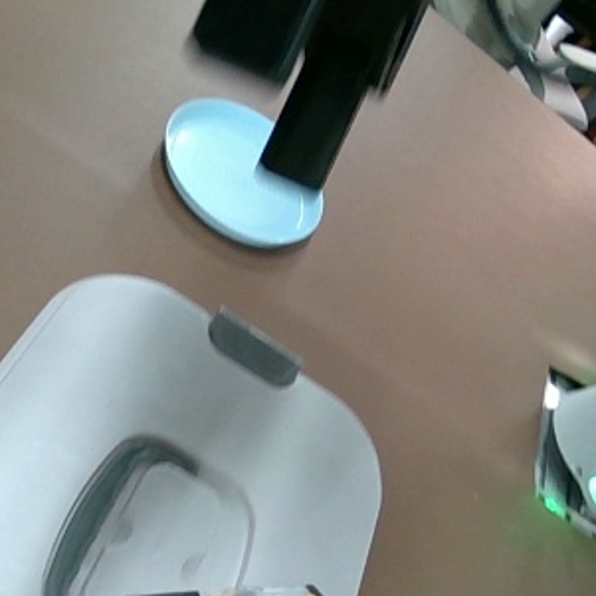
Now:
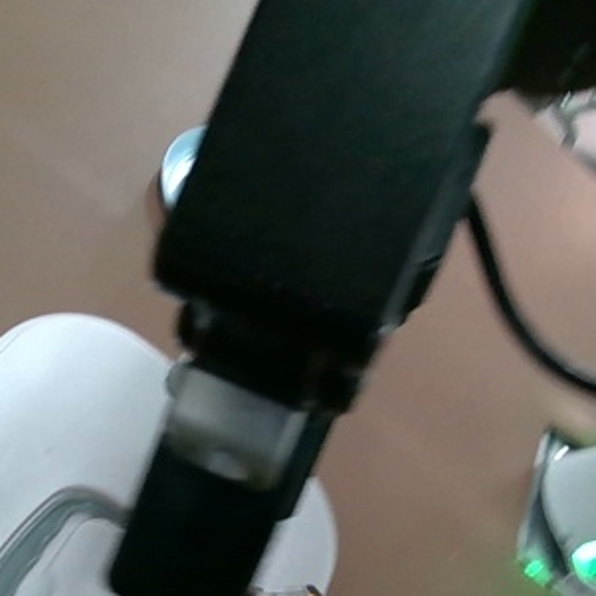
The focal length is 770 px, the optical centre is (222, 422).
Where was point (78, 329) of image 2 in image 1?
[120, 289]
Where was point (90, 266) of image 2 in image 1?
[105, 240]
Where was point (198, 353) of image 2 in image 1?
moved
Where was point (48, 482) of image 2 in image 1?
[112, 433]
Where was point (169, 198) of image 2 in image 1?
[173, 171]
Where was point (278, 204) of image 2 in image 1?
moved
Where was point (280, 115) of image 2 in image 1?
moved
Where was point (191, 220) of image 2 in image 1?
moved
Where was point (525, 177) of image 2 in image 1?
[505, 132]
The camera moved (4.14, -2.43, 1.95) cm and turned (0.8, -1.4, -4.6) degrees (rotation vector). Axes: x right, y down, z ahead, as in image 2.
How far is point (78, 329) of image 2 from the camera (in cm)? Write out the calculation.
Match in image 1: (120, 289)
Lens distortion: small
Corrected for the turn = (120, 289) rotated by (-0.8, 1.4, 4.6) degrees = (150, 293)
Shift in x = 150 - 78 = 72 px
Pixels from centre = 150 - 222 = -72 px
Depth = (focal length × move right - pixels from centre × move ahead) / shift = (770 × 4.14 - (-72) × 1.95) / 72 = (3187.8 - (-140.4)) / 72 = 3328.2 / 72 = 46.2 cm
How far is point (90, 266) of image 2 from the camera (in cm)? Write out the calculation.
Match in image 1: (105, 240)
Lens distortion: small
Corrected for the turn = (105, 240) rotated by (-0.8, 1.4, 4.6) degrees = (139, 244)
Shift in x = 139 - 90 = 49 px
Pixels from centre = 139 - 222 = -83 px
Depth = (focal length × move right - pixels from centre × move ahead) / shift = (770 × 4.14 - (-83) × 1.95) / 49 = (3187.8 - (-161.85)) / 49 = 3349.65 / 49 = 68.4 cm
